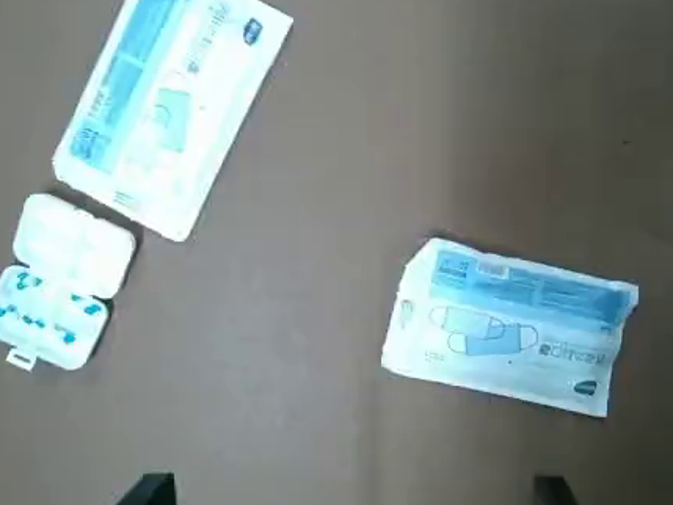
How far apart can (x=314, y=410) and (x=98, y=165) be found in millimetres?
329

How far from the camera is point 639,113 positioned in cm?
59.3

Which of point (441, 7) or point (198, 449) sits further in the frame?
point (198, 449)

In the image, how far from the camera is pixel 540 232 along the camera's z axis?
2.002 ft

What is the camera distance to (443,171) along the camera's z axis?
0.612m

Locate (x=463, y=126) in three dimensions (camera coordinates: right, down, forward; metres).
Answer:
(0.128, -0.125, 0.606)

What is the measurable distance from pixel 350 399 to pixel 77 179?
353mm

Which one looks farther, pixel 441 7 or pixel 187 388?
pixel 187 388

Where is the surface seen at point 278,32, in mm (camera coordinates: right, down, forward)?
(-54, -213, 608)

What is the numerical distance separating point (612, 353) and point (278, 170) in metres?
0.394

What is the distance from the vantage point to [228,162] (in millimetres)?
624

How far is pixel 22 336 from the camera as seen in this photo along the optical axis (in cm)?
64.4

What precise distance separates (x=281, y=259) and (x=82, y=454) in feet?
0.989

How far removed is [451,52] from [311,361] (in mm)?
342

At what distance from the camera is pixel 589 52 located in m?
0.591

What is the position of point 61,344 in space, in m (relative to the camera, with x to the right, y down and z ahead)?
(-0.279, 0.095, 0.643)

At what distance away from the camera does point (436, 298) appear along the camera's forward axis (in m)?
0.612

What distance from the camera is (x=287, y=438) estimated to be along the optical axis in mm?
646

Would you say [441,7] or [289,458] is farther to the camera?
[289,458]

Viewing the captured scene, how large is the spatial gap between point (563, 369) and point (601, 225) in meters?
0.154

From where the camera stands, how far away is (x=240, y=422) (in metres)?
0.648
